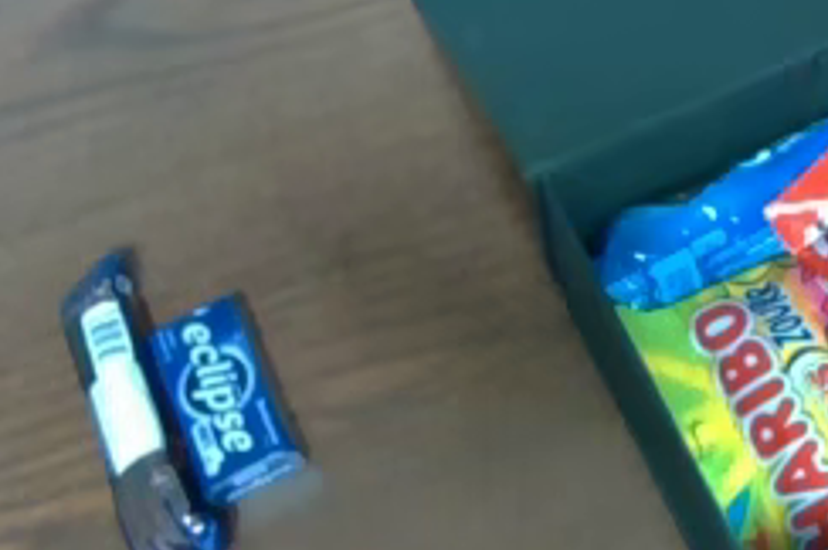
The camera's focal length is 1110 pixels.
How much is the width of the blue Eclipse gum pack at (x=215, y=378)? 4.1 cm
